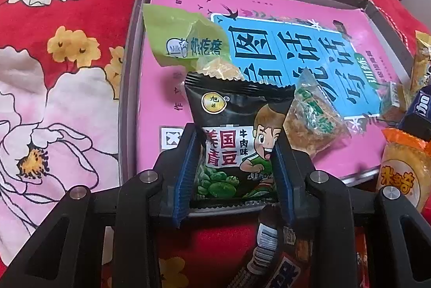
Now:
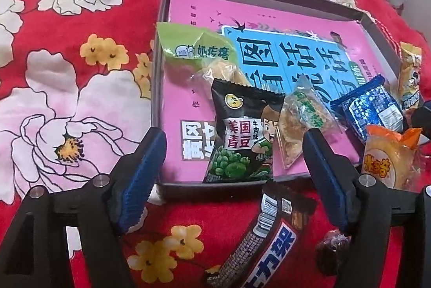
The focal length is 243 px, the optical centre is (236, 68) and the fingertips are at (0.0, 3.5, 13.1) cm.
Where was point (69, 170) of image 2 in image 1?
[30, 188]
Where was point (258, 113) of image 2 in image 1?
[249, 118]
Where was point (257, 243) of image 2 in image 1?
[253, 282]
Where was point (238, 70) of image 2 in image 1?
[230, 64]
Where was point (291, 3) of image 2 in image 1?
out of view
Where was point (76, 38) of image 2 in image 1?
[44, 32]
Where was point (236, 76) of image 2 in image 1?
[227, 71]
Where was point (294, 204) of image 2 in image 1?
[297, 232]
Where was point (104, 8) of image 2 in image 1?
out of view
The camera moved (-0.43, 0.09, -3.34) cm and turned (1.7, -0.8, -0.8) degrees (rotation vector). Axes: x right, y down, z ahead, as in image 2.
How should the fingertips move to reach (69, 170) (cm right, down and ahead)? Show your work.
Same point in image 1: (30, 188)
Lens distortion: too large to triangulate
Depth ~ 11.1 cm
Right of the camera ~ -10.1 cm
Down from the camera ~ 6.1 cm
From the fingertips = (right, down, depth) - fingertips = (-10.1, 6.1, 11.1) - (0.0, 3.5, 13.1) = (-10.1, 2.6, -2.0) cm
Would closing now pinch that exact spot? no
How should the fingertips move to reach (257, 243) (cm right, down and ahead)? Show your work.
Same point in image 1: (253, 282)
Lens distortion: too large to triangulate
Depth ~ 10.5 cm
Right of the camera ~ 1.1 cm
Down from the camera ~ 9.4 cm
From the fingertips = (right, down, depth) - fingertips = (1.1, 9.4, 10.5) - (0.0, 3.5, 13.1) = (1.1, 5.9, -2.6) cm
Would closing now pinch that exact spot? no
